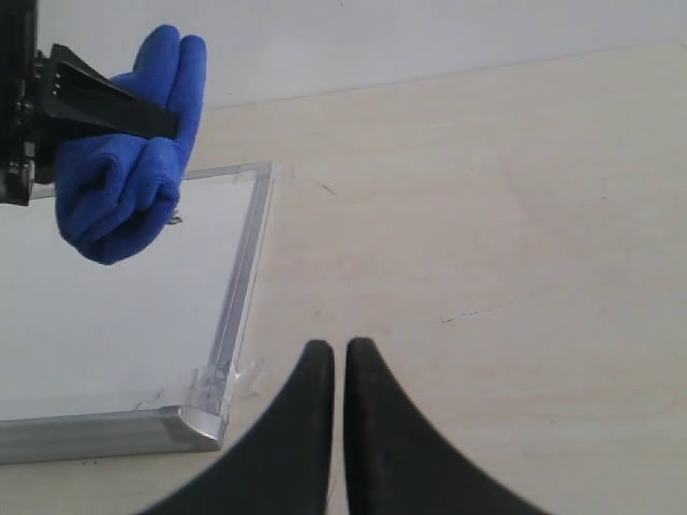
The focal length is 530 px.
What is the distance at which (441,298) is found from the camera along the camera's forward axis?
357 millimetres

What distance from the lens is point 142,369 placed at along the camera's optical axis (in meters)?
0.347

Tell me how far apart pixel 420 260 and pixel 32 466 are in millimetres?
276

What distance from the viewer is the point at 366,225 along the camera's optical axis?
1.416ft

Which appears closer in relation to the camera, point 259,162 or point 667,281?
point 667,281

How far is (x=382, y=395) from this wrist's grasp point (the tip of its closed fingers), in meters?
0.031

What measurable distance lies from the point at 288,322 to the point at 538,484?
0.585 feet

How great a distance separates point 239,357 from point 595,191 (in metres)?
0.301

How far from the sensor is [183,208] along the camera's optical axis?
0.491 meters

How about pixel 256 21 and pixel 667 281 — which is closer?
pixel 667 281

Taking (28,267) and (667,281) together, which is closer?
(667,281)

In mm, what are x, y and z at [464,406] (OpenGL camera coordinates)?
(67, -94, -292)

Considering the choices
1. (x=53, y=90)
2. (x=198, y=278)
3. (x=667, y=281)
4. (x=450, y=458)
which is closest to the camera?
(x=450, y=458)

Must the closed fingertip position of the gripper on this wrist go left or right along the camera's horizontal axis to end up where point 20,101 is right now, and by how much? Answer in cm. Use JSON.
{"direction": "left", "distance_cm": 12.8}

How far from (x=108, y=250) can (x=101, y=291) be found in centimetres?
19.4

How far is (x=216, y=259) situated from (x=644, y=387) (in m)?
0.304

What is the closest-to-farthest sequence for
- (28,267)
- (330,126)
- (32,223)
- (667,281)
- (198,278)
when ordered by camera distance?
(667,281) → (198,278) → (28,267) → (32,223) → (330,126)

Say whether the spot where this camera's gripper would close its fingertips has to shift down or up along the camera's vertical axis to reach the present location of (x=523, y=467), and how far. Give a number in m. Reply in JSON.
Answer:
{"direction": "down", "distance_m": 0.082}

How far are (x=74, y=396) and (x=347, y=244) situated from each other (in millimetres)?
213

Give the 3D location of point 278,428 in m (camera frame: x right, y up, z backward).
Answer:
(-0.009, -0.029, -0.079)

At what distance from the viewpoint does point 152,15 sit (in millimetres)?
607

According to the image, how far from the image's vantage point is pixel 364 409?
3.39 inches

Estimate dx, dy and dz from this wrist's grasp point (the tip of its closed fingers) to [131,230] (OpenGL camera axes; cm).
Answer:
(-9.4, 3.4, -11.9)

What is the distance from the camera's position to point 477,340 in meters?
0.325

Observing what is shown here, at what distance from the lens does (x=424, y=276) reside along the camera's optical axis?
0.375 metres

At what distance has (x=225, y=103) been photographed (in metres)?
0.671

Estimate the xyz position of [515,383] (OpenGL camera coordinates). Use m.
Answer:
(0.097, -0.083, -0.298)
